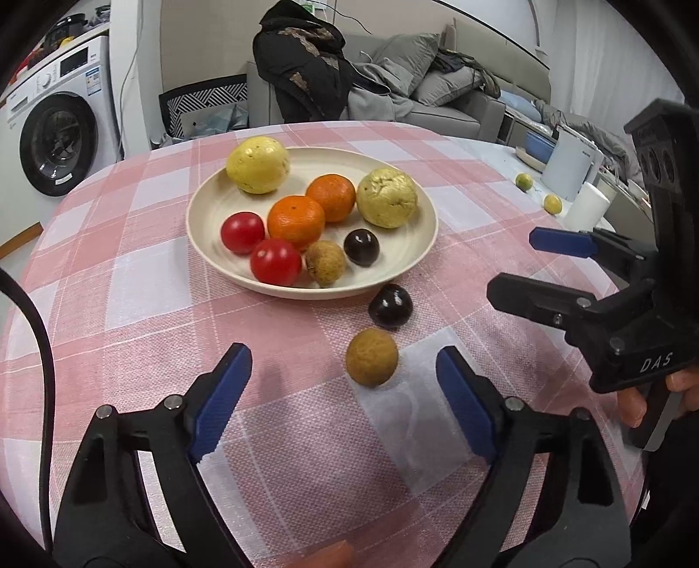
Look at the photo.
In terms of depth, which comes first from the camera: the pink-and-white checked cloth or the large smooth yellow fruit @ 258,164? The pink-and-white checked cloth
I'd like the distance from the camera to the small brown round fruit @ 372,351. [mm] 120mm
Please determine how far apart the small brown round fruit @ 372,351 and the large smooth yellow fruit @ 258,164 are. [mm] 167mm
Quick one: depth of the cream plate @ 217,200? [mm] 208mm
